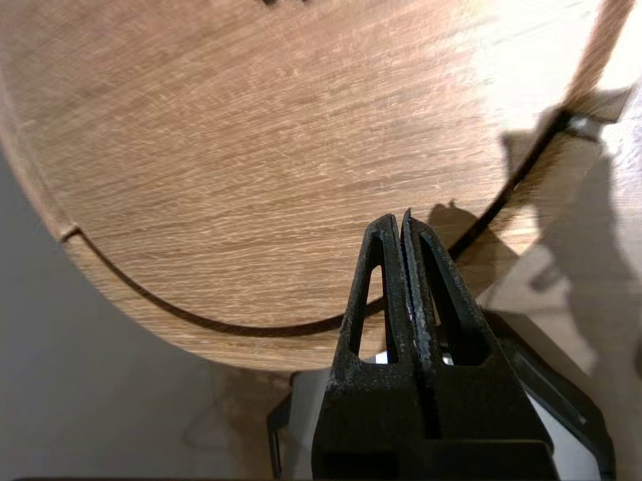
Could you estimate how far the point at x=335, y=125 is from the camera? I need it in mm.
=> Somewhere near 173 mm.
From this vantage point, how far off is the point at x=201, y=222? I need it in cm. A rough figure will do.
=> About 23 cm from the camera.
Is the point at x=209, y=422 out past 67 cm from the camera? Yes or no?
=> Yes.
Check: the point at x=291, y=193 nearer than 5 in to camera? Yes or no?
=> No.
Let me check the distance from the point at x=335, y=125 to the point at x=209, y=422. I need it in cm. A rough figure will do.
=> Somewhere around 119 cm.
